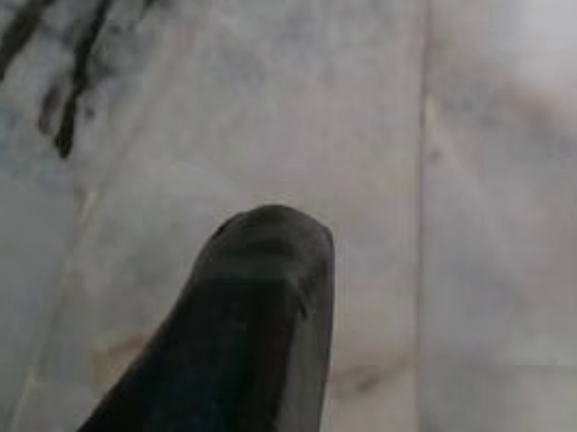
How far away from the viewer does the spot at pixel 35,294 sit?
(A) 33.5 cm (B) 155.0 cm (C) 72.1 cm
(C)
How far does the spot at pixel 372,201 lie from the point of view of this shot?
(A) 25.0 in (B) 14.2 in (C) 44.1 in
(A)
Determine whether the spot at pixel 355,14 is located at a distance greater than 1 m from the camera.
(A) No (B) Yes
(A)
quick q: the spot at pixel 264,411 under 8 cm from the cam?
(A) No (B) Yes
(B)
